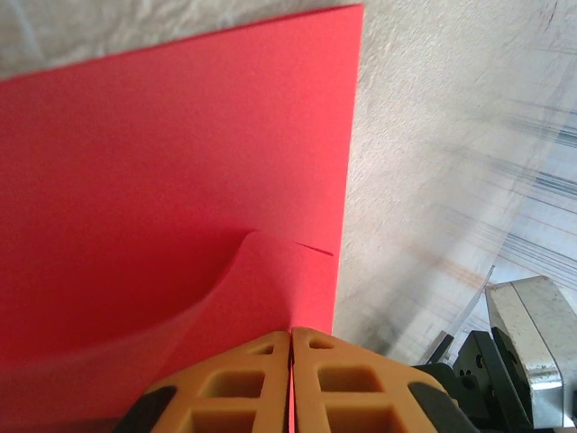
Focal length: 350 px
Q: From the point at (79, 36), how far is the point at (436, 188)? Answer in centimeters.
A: 14.2 cm
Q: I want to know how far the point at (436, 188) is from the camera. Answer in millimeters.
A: 148 mm
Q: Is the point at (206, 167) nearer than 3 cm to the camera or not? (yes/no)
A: no
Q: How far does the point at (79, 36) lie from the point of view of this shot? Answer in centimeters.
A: 3.5 cm
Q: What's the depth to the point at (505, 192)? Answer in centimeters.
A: 32.0 cm
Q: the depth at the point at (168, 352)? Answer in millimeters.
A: 64 mm
